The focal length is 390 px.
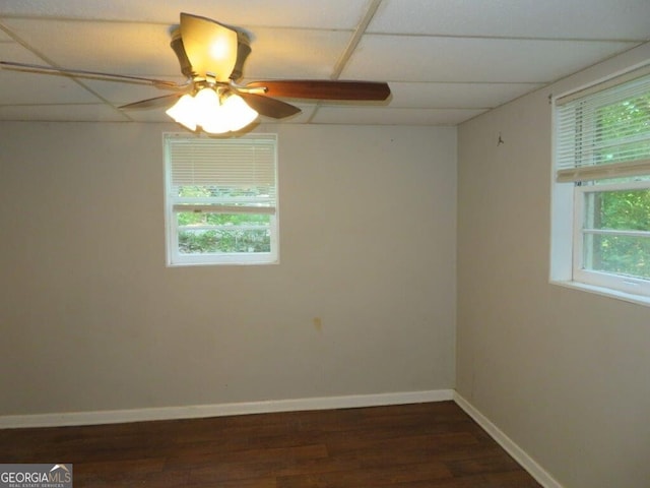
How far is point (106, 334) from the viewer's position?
2840 millimetres

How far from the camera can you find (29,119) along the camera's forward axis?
8.73 feet

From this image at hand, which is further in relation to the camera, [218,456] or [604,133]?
[218,456]

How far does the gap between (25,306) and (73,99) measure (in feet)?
5.03

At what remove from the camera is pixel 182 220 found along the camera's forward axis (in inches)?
117

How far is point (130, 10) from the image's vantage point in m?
1.27

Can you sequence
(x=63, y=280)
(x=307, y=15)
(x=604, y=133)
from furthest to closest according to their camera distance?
(x=63, y=280), (x=604, y=133), (x=307, y=15)

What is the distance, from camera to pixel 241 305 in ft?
9.66

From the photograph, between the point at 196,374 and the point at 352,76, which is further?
the point at 196,374

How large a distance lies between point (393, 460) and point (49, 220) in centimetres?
281

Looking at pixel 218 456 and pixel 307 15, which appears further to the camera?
pixel 218 456

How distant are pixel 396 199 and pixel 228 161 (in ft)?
4.33

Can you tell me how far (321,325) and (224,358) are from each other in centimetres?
77

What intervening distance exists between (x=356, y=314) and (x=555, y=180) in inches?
64.7

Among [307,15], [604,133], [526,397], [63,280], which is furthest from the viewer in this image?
[63,280]

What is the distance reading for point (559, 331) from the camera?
2.06 m

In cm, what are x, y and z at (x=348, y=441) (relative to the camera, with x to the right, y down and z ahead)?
(16, 131, 259)

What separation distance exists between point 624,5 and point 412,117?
1524 millimetres

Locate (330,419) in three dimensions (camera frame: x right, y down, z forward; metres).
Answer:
(0.04, 1.29, 2.88)

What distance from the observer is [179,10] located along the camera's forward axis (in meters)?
1.27

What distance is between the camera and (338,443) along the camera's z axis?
257cm

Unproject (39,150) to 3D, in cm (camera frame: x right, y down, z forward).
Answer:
(-199, -65, 272)

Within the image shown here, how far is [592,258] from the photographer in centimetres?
202
